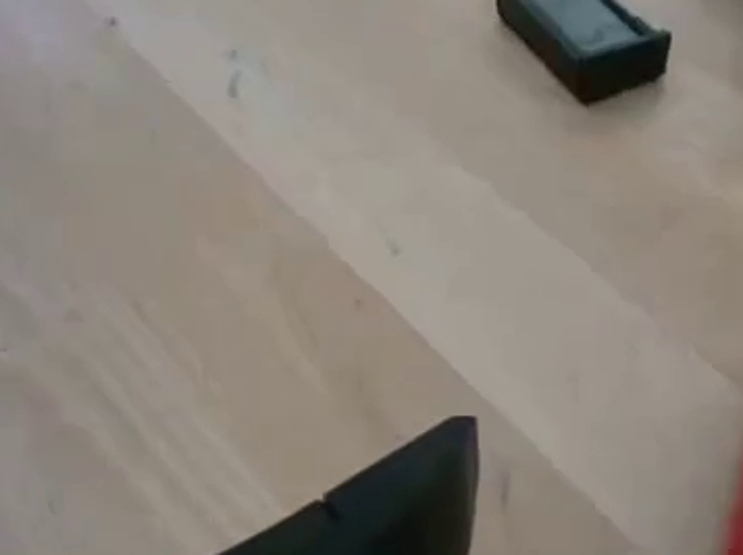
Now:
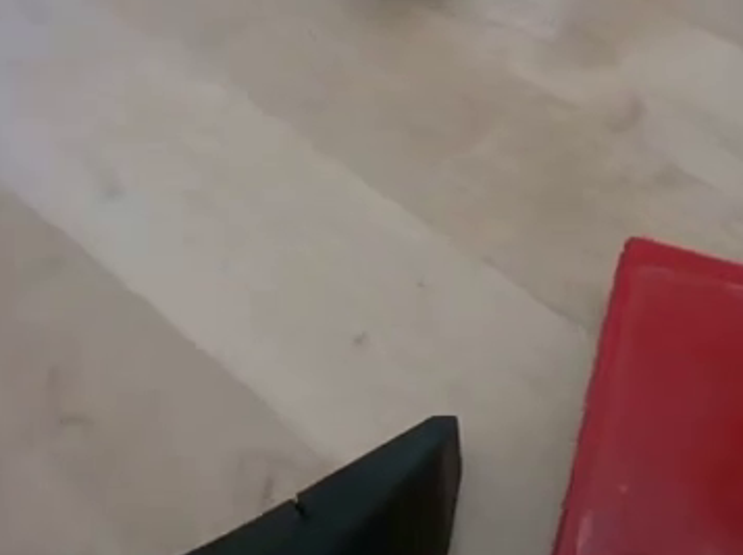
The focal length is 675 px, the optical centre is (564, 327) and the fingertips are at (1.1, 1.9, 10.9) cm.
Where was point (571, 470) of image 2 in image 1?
[737, 494]
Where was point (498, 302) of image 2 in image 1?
[682, 366]
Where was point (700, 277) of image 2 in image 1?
out of view
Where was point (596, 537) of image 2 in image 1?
out of view
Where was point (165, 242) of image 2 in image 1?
[434, 292]
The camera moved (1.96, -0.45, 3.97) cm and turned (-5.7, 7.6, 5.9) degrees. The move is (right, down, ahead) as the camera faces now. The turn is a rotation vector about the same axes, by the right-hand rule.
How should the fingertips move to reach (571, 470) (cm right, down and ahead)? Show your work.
In image 1: (737, 494)
Lens distortion: small
With the camera's turn undone = (737, 494) rotated by (5.7, -7.6, -5.9) degrees = (654, 408)
Disparity in x = 654 − 571 = 83 px
Pixels from centre = 654 − 564 = 90 px
Depth = (focal length × move right − pixels from centre × move ahead) / disparity = (675 × 1.96 − 90 × 3.97) / 83 = (1323 − 357.3) / 83 = 965.7 / 83 = 11.6 cm
Right of the camera = (x − centre x) × depth / focal length = (571 − 564) × 11.6 / 675 = 0.1 cm
Down from the camera = (y − centre y) × depth / focal length = (470 − 327) × 11.6 / 675 = 2.5 cm
From the fingertips = (right, down, depth) − fingertips = (0.1, 2.5, 11.6) − (1.1, 1.9, 10.9) = (-1.0, 0.6, 0.7) cm
Between the fingers? yes
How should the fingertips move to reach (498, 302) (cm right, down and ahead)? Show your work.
In image 1: (682, 366)
Lens distortion: small
With the camera's turn undone = (682, 366) rotated by (5.7, -7.6, -5.9) degrees = (591, 291)
Disparity in x = 591 − 498 = 93 px
Pixels from centre = 591 − 564 = 27 px
Depth = (focal length × move right − pixels from centre × move ahead) / disparity = (675 × 1.96 − 27 × 3.97) / 93 = (1323 − 107.19) / 93 = 1215.81 / 93 = 13.1 cm
Right of the camera = (x − centre x) × depth / focal length = (498 − 564) × 13.1 / 675 = -1.3 cm
Down from the camera = (y − centre y) × depth / focal length = (302 − 327) × 13.1 / 675 = -0.5 cm
From the fingertips = (right, down, depth) − fingertips = (-1.3, -0.5, 13.1) − (1.1, 1.9, 10.9) = (-2.4, -2.4, 2.2) cm
Between the fingers? no
